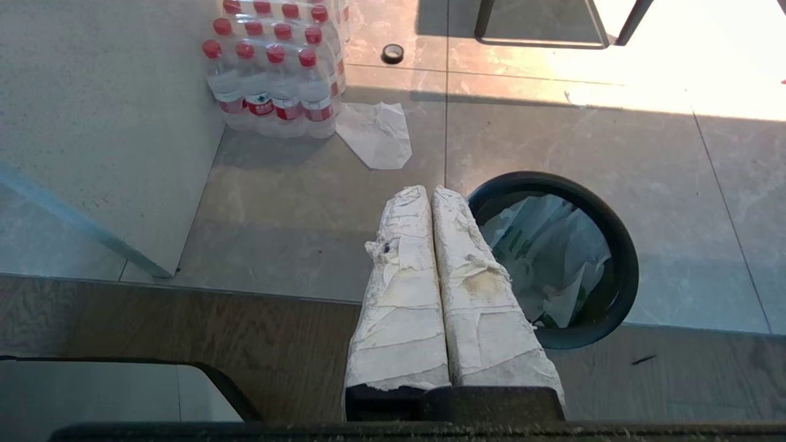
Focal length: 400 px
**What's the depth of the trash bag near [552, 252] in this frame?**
Around 54.0 centimeters.

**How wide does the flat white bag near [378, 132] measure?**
It measures about 16.0 centimeters.

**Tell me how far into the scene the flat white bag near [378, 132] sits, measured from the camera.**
Roughly 93.5 centimeters from the viewpoint.

